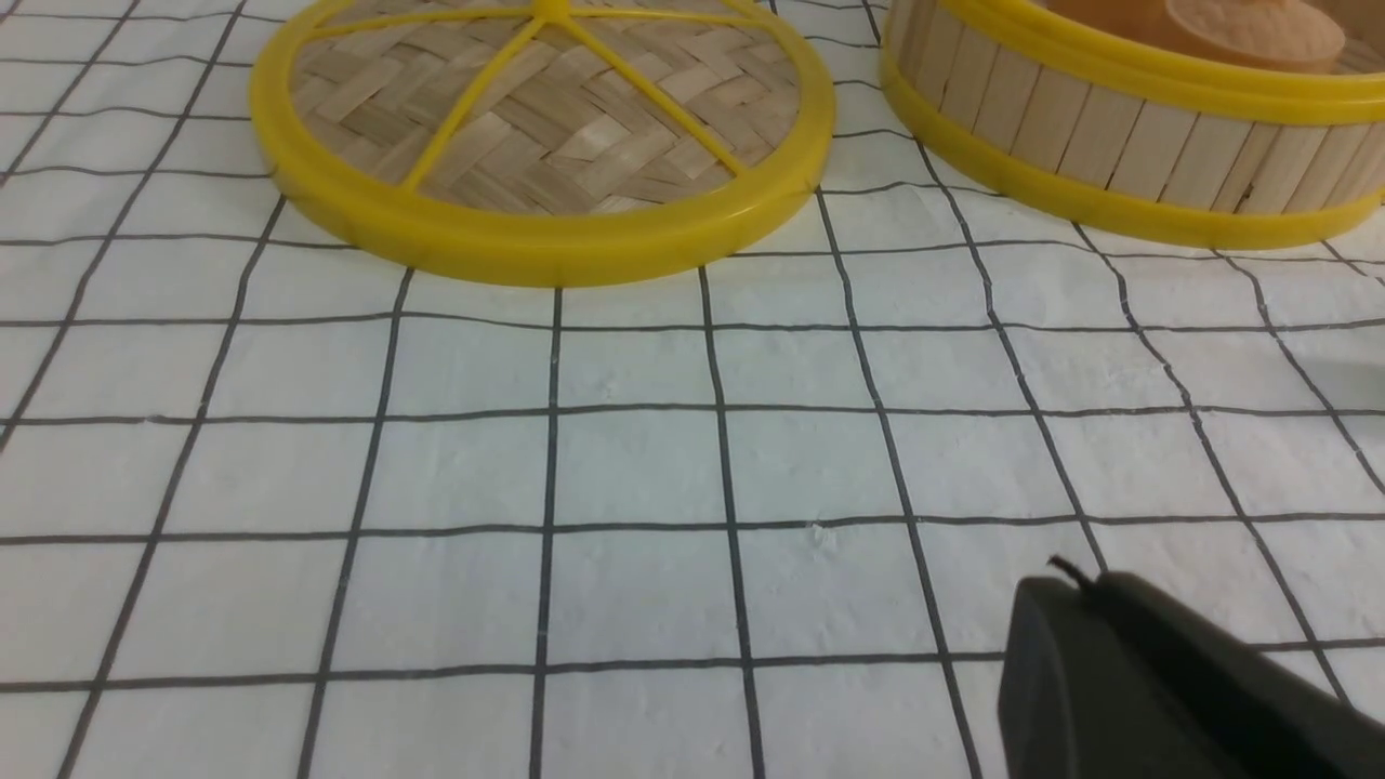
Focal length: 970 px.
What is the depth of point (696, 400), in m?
0.285
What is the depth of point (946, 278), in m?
0.335
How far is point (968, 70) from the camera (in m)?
0.364
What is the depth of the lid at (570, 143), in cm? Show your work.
Actual span: about 19.9 cm
Endpoints: (261, 143), (829, 143)
Span in the image = 829 - 261 = 568 px
Depth = focal length * actual span / span in the image = 970 * 19.9 / 568 = 34.0 cm
